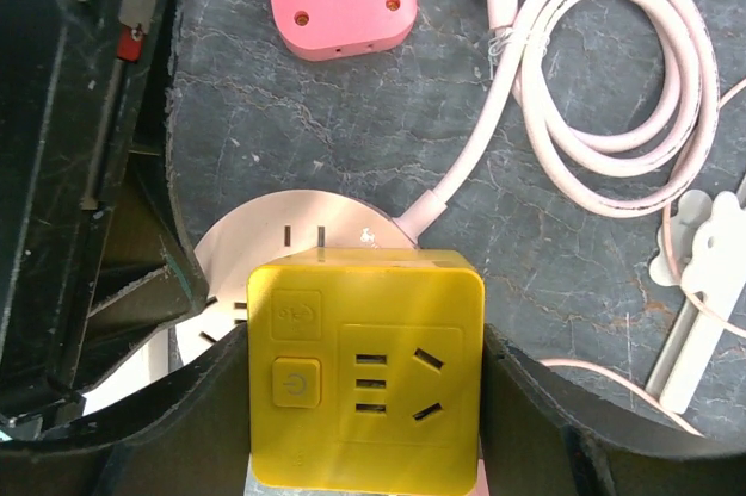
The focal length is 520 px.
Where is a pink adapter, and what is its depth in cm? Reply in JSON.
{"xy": [334, 23], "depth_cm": 19.9}
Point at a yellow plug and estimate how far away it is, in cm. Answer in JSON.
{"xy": [365, 315], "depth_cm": 12.6}
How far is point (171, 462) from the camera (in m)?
0.078
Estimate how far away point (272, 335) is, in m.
0.128
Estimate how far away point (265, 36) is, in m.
0.213
